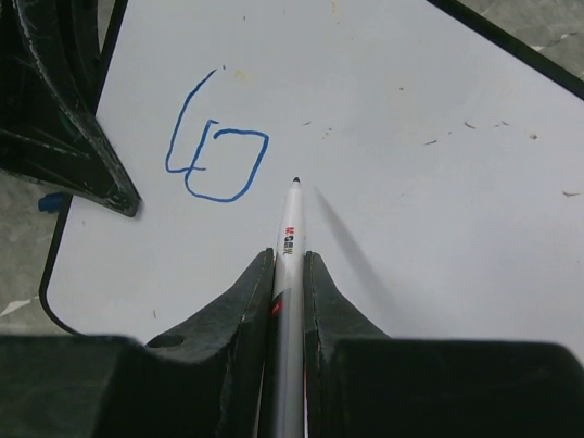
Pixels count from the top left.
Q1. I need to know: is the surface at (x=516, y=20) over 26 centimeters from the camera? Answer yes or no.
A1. yes

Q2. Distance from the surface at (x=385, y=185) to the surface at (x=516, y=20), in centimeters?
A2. 29.0 centimeters

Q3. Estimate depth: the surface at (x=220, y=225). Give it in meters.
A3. 0.242 meters

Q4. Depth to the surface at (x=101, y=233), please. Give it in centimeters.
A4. 26.5 centimeters

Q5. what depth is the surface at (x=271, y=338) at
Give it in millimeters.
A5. 114 millimeters

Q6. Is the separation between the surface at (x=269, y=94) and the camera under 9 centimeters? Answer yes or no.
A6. no

